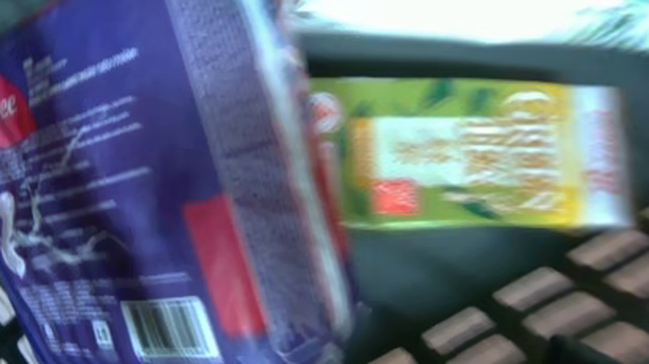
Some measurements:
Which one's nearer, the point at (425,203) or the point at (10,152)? The point at (10,152)
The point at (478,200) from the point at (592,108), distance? About 5.6 centimeters
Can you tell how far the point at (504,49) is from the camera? About 22.6 centimeters
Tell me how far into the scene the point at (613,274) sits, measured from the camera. About 21.6 centimeters
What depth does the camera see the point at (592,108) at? About 20.1 centimeters
